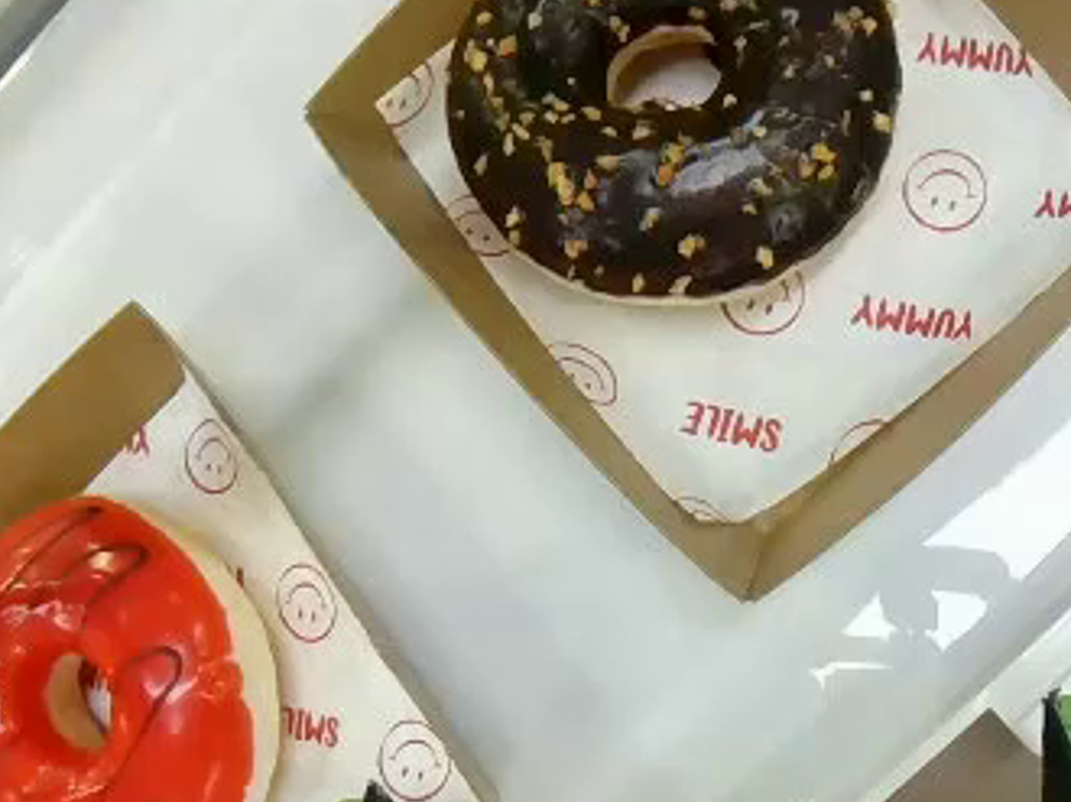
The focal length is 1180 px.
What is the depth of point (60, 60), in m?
0.29
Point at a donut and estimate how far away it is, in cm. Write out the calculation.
Position in the image: (660, 199)
Opposite edges: (449, 90), (897, 90)
Span in pixels = 897 - 449 = 448 px
Real span ≈ 9.0 cm
Distance = focal length * real span / span in pixels = 1180 * 9.0 / 448 = 23.7 cm
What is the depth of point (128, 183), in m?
0.29
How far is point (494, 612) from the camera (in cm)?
25.0
